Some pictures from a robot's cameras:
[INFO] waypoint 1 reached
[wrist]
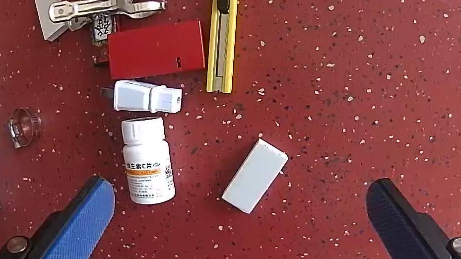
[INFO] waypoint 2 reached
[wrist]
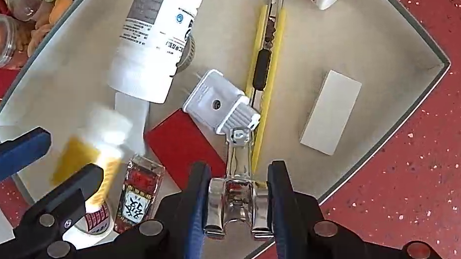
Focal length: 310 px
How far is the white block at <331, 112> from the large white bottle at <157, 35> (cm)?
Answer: 11.3 centimetres
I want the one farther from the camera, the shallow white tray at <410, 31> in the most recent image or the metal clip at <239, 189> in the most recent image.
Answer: the shallow white tray
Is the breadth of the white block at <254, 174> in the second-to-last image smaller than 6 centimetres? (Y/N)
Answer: Y
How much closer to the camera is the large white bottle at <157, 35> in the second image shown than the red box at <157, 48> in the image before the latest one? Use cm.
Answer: 4.1 centimetres
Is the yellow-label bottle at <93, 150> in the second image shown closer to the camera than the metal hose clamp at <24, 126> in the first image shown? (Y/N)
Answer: Y
